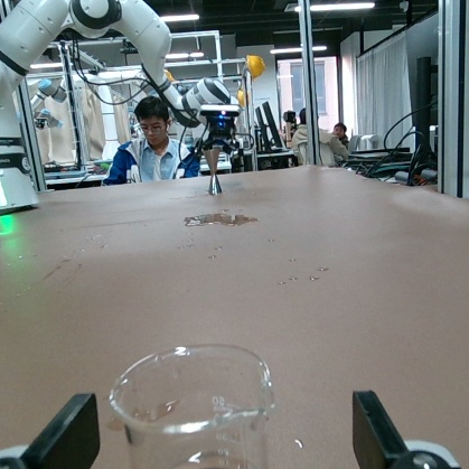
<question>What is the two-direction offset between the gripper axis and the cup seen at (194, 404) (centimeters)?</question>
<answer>You'd move 2.0 centimeters to the left and 3.0 centimeters down.</answer>
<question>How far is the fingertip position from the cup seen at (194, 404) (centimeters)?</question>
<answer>Estimated at 6.2 centimeters.</answer>
